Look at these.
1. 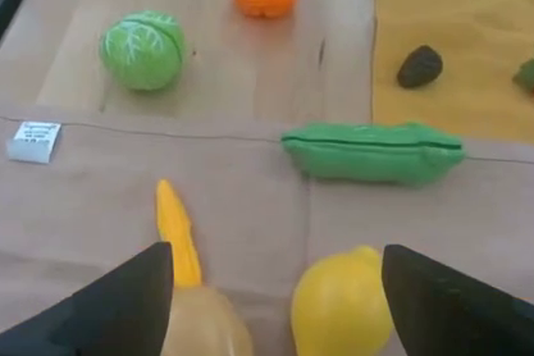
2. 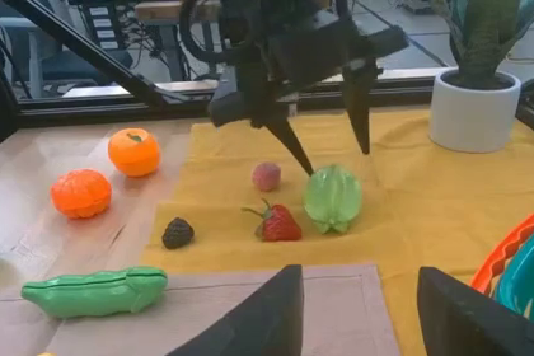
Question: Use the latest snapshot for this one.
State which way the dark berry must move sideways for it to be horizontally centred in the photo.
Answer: right

